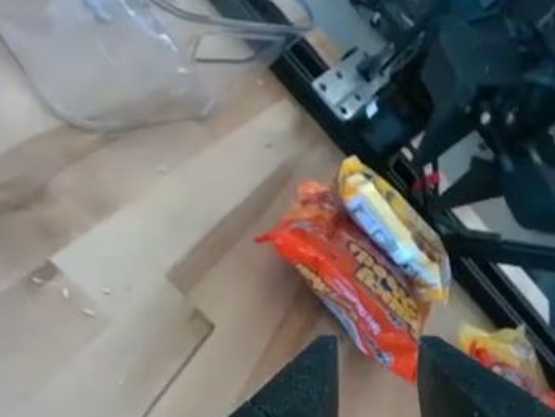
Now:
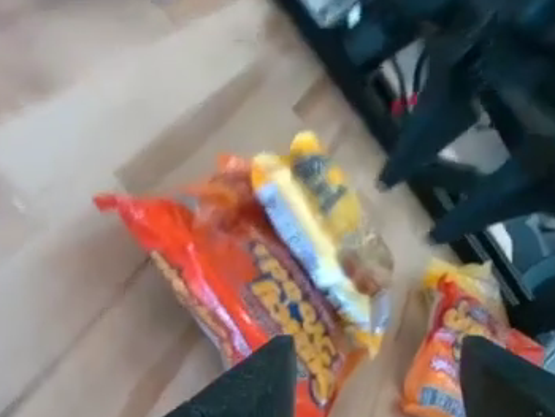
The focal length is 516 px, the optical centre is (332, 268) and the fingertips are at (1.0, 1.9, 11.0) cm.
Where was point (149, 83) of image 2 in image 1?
[195, 191]
